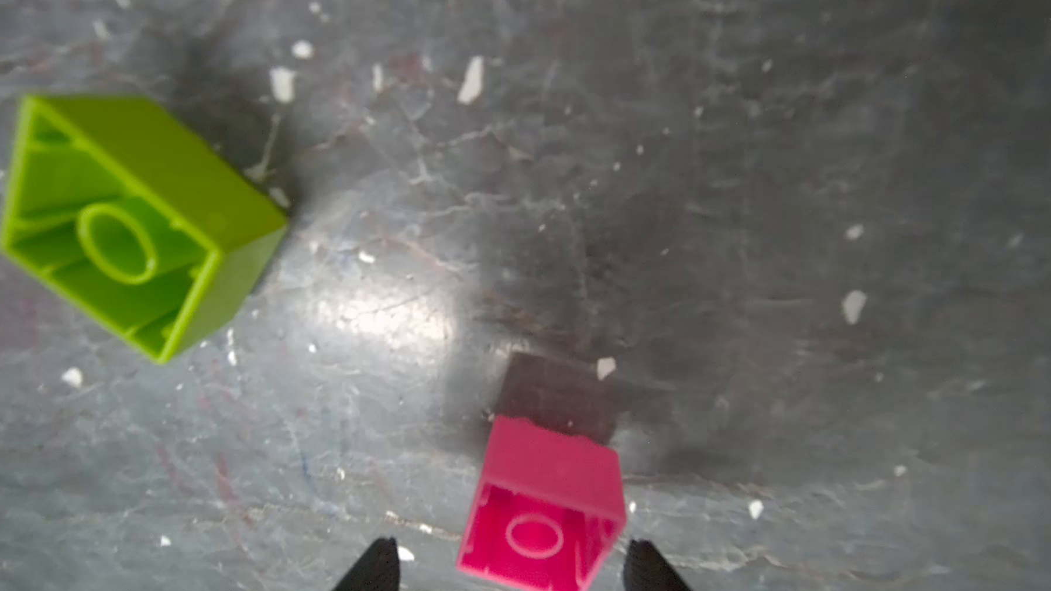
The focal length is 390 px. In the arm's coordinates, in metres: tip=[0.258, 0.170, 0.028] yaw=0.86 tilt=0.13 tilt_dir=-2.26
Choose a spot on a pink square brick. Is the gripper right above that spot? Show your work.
Pink square brick: pixel (545, 515)
Going straight down, the gripper lands at: (522, 558)
Gap right in the picture ≈ 0.005 m
Gap up in the picture ≈ 0.010 m
Picture right, in the arm's axes = (cos(yaw), sin(yaw)) = (cos(0.86), sin(0.86)) = (0.652, 0.758)
Picture up, in the arm's axes = (-sin(yaw), cos(yaw)) = (-0.758, 0.652)
Move = gap right × picture right + gap up × picture up = 0.005 × (0.652, 0.758) + 0.010 × (-0.758, 0.652) = (-0.004, 0.010) m
Target = tip + move = (0.258, 0.170) + (-0.004, 0.010) = (0.254, 0.180) m
Distance to move = √((-0.004)² + 0.010²) = 0.011 m
Lined up (within 0.02 m)? 0.011 < 0.02, so yes
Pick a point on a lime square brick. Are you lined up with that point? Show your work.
Lime square brick: pixel (135, 223)
Going straight down, the gripper lands at: (522, 558)
Gap right in the picture ≈ -0.067 m
Gap up in the picture ≈ 0.073 m
Picture right, in the arm's axes = (cos(yaw), sin(yaw)) = (cos(0.86), sin(0.86)) = (0.652, 0.758)
Picture up, in the arm's axes = (-sin(yaw), cos(yaw)) = (-0.758, 0.652)
Move = gap right × picture right + gap up × picture up = -0.067 × (0.652, 0.758) + 0.073 × (-0.758, 0.652) = (-0.099, -0.003) m
Target = tip + move = (0.258, 0.170) + (-0.099, -0.003) = (0.159, 0.167) m
Distance to move = √((-0.099)² + (-0.003)²) = 0.099 m
Lined up (within 0.02 m)? 0.099 ≥ 0.02, so no
